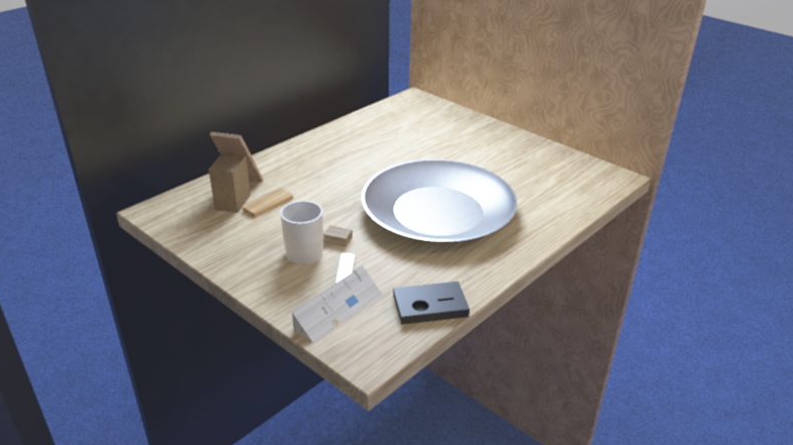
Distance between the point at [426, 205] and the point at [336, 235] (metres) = 0.193
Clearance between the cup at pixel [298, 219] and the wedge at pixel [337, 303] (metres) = 0.090
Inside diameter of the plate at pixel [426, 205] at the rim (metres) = 0.263
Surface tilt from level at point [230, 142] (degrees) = 60
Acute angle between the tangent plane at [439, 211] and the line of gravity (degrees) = 90
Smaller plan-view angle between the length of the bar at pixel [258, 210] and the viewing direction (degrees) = 41
